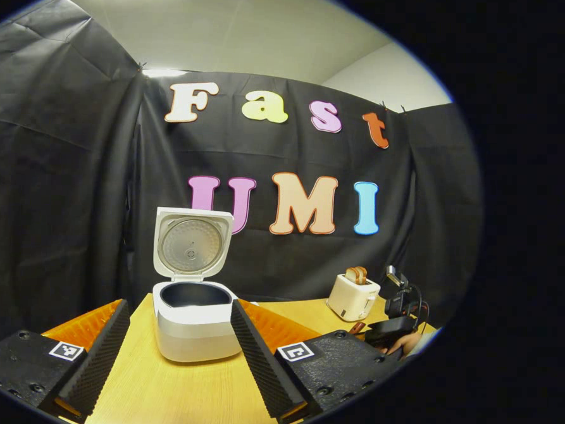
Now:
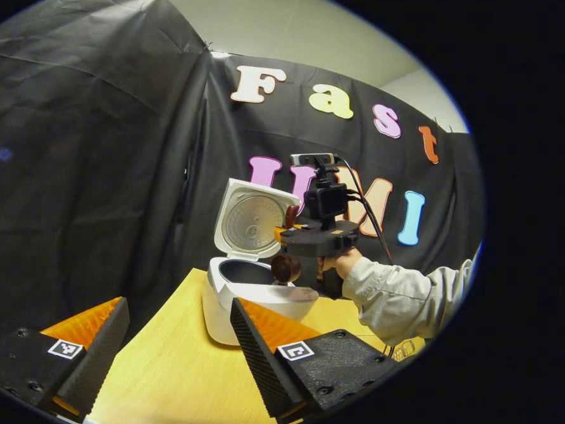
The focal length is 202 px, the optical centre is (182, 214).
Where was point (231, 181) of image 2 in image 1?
[159, 210]
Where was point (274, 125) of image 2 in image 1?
[208, 142]
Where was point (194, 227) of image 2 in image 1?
[143, 254]
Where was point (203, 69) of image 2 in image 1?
[136, 93]
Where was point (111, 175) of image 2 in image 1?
[46, 217]
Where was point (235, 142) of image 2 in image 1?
[173, 165]
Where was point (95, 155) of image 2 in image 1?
[27, 201]
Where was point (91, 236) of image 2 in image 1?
[39, 276]
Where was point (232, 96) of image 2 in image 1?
[166, 118]
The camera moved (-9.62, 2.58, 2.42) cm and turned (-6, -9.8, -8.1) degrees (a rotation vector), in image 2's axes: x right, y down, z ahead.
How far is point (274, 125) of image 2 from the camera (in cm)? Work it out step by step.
In image 1: (208, 142)
Lens distortion: too large to triangulate
Depth by eye ≈ 78.4 cm
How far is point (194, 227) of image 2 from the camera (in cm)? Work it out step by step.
In image 1: (143, 254)
Lens distortion: too large to triangulate
Depth by eye ≈ 91.3 cm
